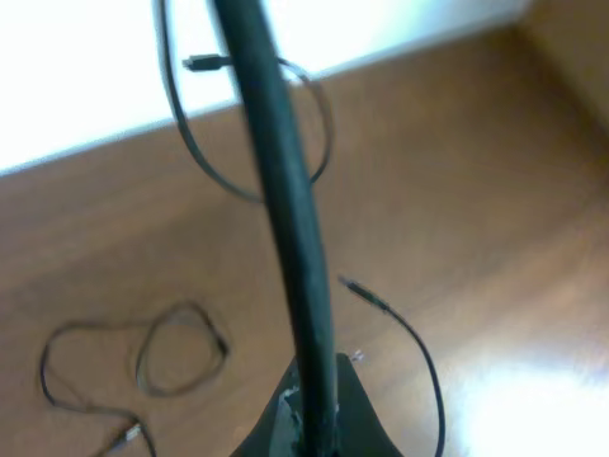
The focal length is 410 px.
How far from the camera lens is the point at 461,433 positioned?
0.504m

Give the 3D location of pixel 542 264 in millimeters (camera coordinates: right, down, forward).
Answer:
(373, 57, 620)

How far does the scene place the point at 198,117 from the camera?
625 millimetres

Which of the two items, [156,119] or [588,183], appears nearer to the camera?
[156,119]

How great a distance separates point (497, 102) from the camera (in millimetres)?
744

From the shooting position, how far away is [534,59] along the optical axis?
2.660ft

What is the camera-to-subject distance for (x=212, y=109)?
2.081 ft

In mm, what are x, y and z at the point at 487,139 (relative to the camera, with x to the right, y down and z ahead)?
(323, -157, 704)

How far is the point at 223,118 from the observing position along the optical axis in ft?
2.072

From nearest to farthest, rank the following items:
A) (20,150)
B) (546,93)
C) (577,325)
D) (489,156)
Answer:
(20,150), (577,325), (489,156), (546,93)

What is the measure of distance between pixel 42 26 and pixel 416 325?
1.766 feet

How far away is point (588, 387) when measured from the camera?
552 mm

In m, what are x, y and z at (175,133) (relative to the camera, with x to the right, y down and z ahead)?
(-0.185, -0.136, 0.607)

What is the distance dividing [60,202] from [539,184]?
28.76 inches

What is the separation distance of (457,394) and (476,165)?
36.8 cm

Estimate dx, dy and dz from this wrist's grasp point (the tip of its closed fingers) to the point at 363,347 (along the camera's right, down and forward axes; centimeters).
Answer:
(7.2, 11.9, 43.3)

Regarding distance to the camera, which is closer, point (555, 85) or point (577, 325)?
point (577, 325)

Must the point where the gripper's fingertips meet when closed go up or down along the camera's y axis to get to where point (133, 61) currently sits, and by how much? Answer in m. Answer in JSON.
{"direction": "up", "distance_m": 0.231}

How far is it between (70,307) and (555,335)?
25.44 inches

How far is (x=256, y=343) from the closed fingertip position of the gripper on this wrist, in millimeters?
433

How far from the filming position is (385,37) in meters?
0.701

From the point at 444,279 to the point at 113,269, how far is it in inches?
17.38

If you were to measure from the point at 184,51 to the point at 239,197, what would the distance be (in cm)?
19.6

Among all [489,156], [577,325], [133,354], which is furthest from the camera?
[489,156]

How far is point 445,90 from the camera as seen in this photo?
28.84 inches

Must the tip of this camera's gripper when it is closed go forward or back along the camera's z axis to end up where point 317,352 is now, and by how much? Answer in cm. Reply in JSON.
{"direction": "back", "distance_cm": 3.7}

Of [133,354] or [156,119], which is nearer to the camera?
[133,354]
